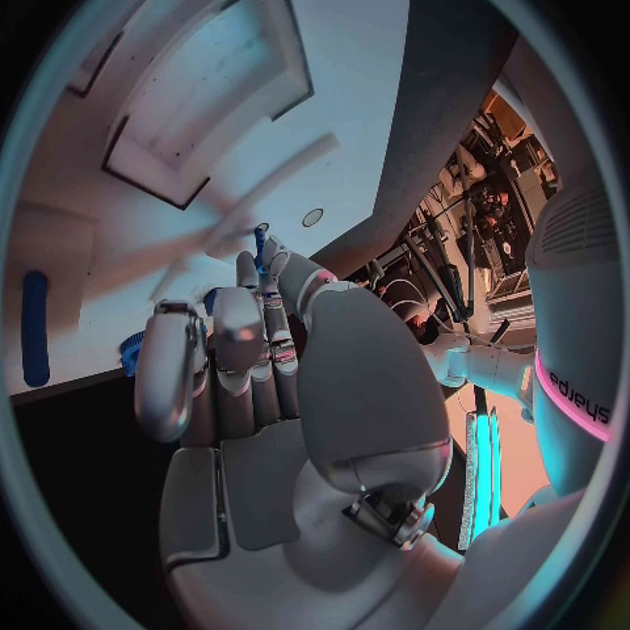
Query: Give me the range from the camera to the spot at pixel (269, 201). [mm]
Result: About 109 mm
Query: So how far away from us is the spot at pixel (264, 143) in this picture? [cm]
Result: About 7.3 cm
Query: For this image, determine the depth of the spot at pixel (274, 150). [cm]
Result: About 8.0 cm
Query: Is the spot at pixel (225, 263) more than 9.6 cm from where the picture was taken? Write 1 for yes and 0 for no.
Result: 1
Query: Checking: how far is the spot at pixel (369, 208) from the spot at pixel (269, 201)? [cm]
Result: About 16.2 cm
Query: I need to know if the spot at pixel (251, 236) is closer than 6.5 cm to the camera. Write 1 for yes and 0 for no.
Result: 0
